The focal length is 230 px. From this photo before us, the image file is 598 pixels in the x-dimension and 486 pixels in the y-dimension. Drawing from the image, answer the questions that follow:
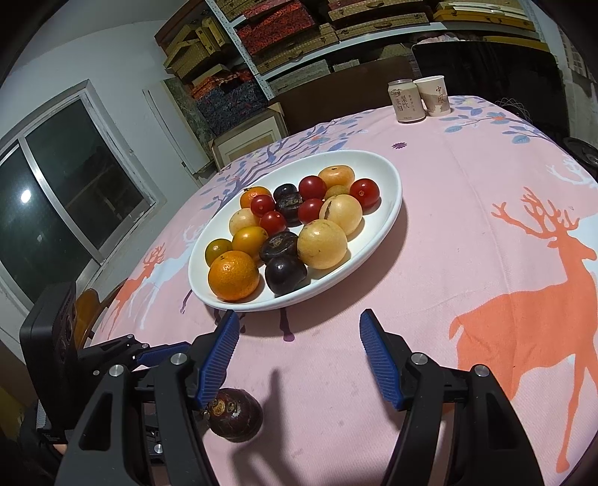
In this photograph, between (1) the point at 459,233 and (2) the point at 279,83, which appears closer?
(1) the point at 459,233

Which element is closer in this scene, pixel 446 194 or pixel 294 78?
pixel 446 194

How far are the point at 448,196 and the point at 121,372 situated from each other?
27.7 cm

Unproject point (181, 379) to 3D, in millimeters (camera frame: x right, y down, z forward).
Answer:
(-41, 43, 63)

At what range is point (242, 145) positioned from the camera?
4.715 ft

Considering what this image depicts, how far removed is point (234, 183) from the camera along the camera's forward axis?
1.746 feet

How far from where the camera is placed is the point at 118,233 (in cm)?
110.0

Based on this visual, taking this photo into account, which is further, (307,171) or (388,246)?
(307,171)

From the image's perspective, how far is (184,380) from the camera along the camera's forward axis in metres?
0.064

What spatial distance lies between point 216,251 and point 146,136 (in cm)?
154.0

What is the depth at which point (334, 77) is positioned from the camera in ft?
3.318

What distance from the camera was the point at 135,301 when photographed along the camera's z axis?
0.333 meters

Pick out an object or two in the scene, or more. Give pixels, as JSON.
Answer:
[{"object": "wooden chair", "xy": [88, 310]}, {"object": "window", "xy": [56, 209]}]

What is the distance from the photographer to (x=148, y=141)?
3.815 ft

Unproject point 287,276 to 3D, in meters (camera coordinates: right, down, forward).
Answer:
(-0.010, 0.016, 0.173)

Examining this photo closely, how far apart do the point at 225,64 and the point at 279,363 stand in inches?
83.01

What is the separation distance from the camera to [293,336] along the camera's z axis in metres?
0.170

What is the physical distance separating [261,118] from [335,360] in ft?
4.949
